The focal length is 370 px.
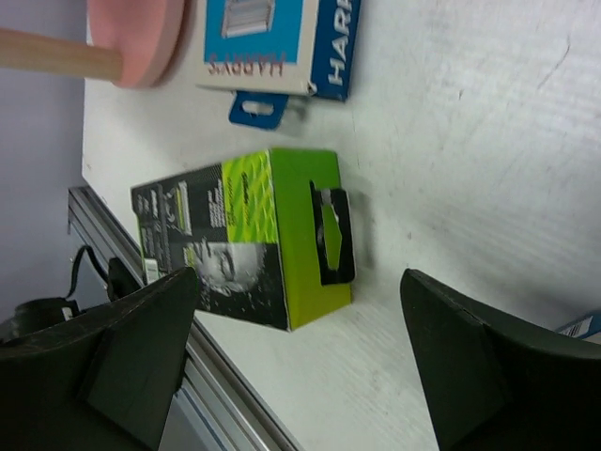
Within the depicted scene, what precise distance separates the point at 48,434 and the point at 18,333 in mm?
374

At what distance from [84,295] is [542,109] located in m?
0.630

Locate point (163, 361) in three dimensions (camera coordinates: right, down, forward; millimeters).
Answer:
(-42, 43, 116)

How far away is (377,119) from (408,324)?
0.119m

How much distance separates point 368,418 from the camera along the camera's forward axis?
0.236 m

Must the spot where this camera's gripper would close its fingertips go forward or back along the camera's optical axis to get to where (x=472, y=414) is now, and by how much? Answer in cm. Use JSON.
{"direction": "back", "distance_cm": 6.4}

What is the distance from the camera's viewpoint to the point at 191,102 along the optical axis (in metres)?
0.336

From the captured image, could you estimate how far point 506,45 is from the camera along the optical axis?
158mm

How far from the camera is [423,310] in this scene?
118 mm

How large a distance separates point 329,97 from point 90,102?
1.463 ft

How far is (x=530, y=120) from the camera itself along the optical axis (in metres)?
0.156

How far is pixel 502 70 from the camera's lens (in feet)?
0.526

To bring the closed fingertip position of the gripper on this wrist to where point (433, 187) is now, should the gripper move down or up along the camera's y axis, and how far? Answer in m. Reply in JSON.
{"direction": "up", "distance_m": 0.038}

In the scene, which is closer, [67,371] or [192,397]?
[67,371]

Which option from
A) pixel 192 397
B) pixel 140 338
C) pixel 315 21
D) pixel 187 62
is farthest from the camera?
pixel 192 397

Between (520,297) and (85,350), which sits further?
(520,297)

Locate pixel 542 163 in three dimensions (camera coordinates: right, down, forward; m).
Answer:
(0.103, -0.026, 0.154)

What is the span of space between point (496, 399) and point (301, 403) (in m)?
0.231

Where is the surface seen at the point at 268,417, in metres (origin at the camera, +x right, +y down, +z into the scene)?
(-0.027, 0.168, 0.320)

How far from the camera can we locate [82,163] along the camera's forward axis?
0.569 metres

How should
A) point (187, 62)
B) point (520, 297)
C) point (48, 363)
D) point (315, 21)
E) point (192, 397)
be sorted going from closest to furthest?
1. point (48, 363)
2. point (520, 297)
3. point (315, 21)
4. point (187, 62)
5. point (192, 397)

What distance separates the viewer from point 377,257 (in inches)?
8.55

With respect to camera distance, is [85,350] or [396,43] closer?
[85,350]

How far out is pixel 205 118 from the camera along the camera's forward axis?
0.323m

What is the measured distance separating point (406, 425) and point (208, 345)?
227 mm

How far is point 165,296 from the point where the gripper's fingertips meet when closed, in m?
0.051

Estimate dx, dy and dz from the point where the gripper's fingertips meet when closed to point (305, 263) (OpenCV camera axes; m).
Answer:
(0.007, 0.003, 0.054)
